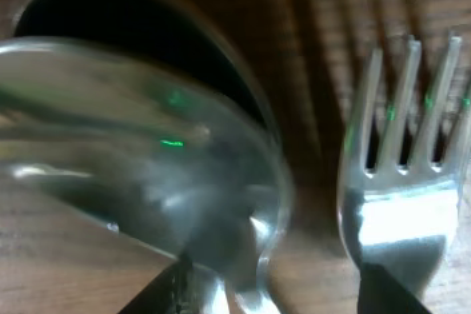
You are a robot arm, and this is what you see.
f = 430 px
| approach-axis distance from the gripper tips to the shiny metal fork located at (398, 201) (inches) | 0.3 |
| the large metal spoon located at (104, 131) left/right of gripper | left |
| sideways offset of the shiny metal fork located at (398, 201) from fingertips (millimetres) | right: 27 |
